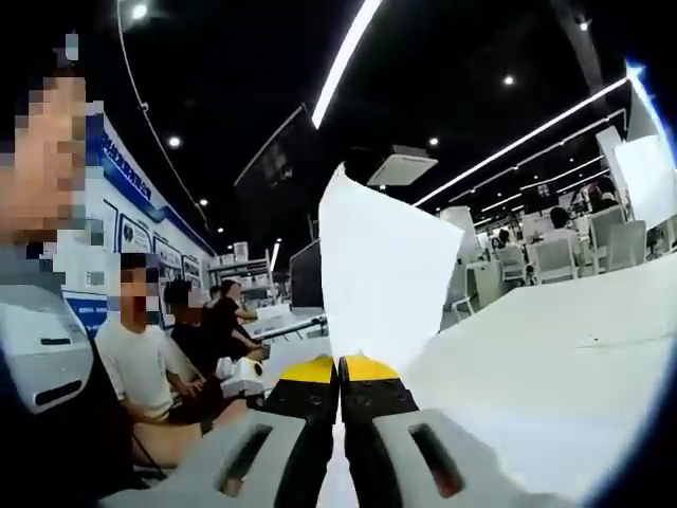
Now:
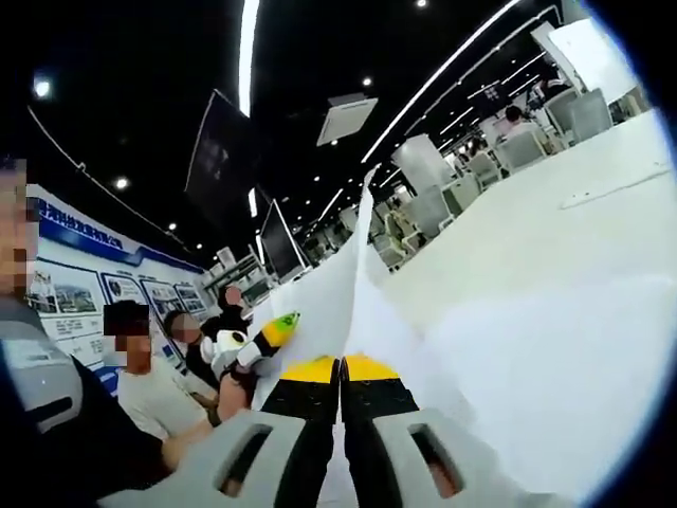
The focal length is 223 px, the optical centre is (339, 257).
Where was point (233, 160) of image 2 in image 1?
[295, 180]
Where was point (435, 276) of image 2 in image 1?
[445, 369]
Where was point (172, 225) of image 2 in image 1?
[204, 201]
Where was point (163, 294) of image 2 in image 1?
[169, 259]
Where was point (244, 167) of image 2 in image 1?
[304, 193]
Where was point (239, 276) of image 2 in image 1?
[245, 274]
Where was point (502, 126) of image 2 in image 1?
[543, 224]
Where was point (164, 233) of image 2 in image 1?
[193, 204]
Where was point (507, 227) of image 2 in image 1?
[520, 343]
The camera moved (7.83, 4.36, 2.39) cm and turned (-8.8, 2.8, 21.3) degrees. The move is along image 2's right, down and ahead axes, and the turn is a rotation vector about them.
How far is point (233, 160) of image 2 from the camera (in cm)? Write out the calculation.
Match in image 1: (295, 180)
Lens distortion: too large to triangulate
Depth by eye ~ 68.2 cm
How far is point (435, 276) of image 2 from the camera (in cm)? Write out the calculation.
Match in image 1: (445, 369)
Lens distortion: too large to triangulate
Depth by eye ~ 40.3 cm
